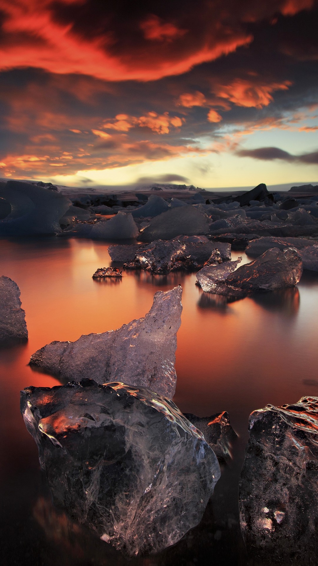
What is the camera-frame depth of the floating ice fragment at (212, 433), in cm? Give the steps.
Edges: (186, 413), (224, 462)
True size across the line of sight ≈ 12.2 cm
Size in the image = √((224 - 186)² + (462 - 413)²) = 62 px
Focal length ≈ 360 px
Depth = focal length · true size / size in the image = 360 · 12.2 / 62 = 70.8 cm
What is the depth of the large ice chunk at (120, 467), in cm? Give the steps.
Edges: (39, 463), (219, 463)
True size across the line of sight ≈ 27.0 cm
Size in the image = 219 - 39 = 180 px
Depth = focal length · true size / size in the image = 360 · 27.0 / 180 = 54.0 cm
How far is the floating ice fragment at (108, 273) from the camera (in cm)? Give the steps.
Edges: (93, 274), (121, 273)
True size across the line of sight ≈ 19.4 cm
Size in the image = √((121 - 93)² + (274 - 273)²) = 28 px
Depth = focal length · true size / size in the image = 360 · 19.4 / 28 = 249.4 cm
